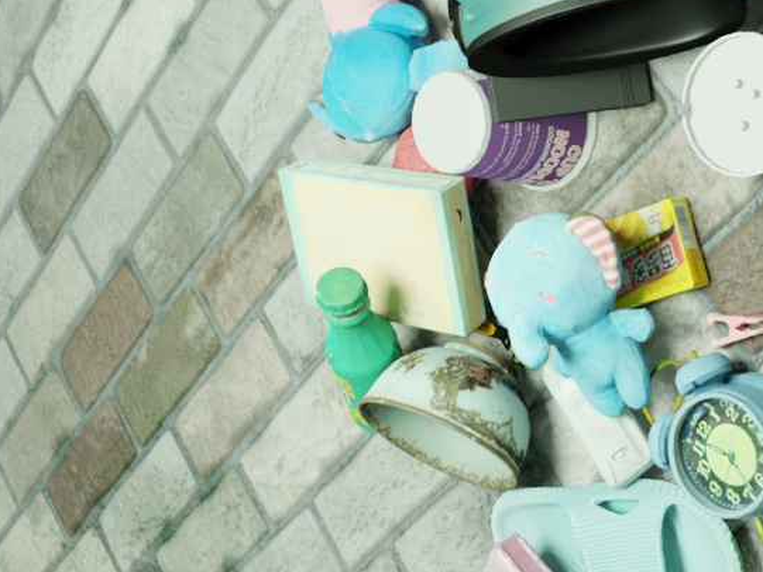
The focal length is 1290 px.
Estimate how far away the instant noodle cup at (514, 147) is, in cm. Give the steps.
Edges: (411, 112), (591, 146)
Actual size across the line of sight ≈ 15.5 cm
Apparent size = sqrt((591 - 411)^2 + (146 - 112)^2) = 183 px
Depth = focal length * actual size / apparent size = 1290 * 15.5 / 183 = 109.3 cm
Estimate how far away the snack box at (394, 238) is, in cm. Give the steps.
Edges: (294, 248), (475, 248)
Actual size across the line of sight ≈ 16.6 cm
Apparent size = 475 - 294 = 181 px
Depth = focal length * actual size / apparent size = 1290 * 16.6 / 181 = 118.3 cm
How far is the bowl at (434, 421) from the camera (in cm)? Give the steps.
Edges: (359, 411), (527, 411)
Actual size across the line of sight ≈ 15.1 cm
Apparent size = 527 - 359 = 168 px
Depth = focal length * actual size / apparent size = 1290 * 15.1 / 168 = 115.9 cm
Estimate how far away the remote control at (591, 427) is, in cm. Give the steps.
Edges: (551, 361), (629, 483)
Actual size across the line of sight ≈ 12.3 cm
Apparent size = sqrt((629 - 551)^2 + (483 - 361)^2) = 145 px
Depth = focal length * actual size / apparent size = 1290 * 12.3 / 145 = 109.4 cm
